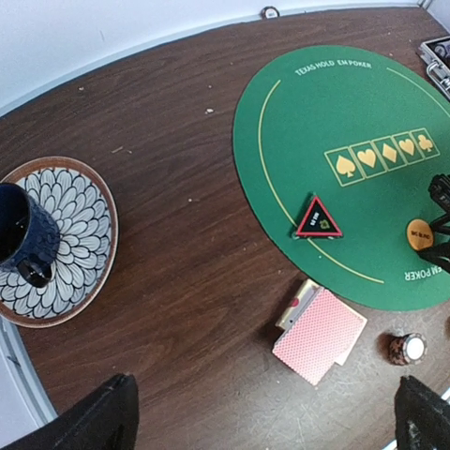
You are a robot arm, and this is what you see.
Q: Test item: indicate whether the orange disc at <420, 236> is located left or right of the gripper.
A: right
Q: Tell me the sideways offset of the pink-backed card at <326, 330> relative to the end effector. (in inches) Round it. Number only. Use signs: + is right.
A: 3
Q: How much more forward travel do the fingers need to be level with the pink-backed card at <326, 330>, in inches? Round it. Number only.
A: 8
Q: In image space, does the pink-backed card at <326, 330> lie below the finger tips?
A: no
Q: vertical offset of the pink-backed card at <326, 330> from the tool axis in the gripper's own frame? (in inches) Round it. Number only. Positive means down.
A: 6
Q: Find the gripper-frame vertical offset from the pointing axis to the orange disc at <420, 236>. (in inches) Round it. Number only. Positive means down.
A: 4
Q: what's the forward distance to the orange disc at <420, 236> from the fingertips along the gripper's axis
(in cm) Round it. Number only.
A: 33
